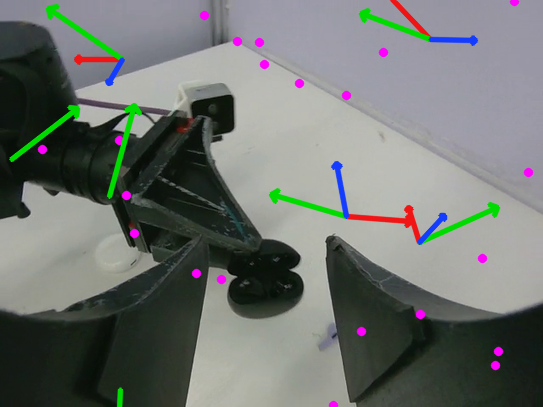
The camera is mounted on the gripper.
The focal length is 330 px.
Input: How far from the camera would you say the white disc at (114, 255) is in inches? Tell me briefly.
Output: The depth of the white disc at (114, 255) is 14.4 inches.
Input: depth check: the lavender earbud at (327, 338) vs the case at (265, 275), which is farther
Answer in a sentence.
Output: Of the lavender earbud at (327, 338) and the case at (265, 275), the more distant from the viewpoint is the lavender earbud.
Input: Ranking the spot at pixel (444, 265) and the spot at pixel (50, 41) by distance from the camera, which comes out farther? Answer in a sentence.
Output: Comparing the spot at pixel (444, 265) with the spot at pixel (50, 41), the object at greater depth is the spot at pixel (444, 265).
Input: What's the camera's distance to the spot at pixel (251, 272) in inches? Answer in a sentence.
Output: The estimated depth of the spot at pixel (251, 272) from the camera is 8.2 inches.
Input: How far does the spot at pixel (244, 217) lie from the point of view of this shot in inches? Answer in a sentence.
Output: The picture puts the spot at pixel (244, 217) at a depth of 8.3 inches.
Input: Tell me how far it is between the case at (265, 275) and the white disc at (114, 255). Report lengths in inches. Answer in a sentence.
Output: In the real scene, the case at (265, 275) and the white disc at (114, 255) are separated by 9.2 inches, point to point.
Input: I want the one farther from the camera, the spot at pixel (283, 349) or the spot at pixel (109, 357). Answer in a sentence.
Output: Between the spot at pixel (283, 349) and the spot at pixel (109, 357), the object deeper in the scene is the spot at pixel (283, 349).
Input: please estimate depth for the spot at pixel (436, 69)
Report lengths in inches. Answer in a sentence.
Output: Relative to the camera, the spot at pixel (436, 69) sits at a depth of 20.0 inches.
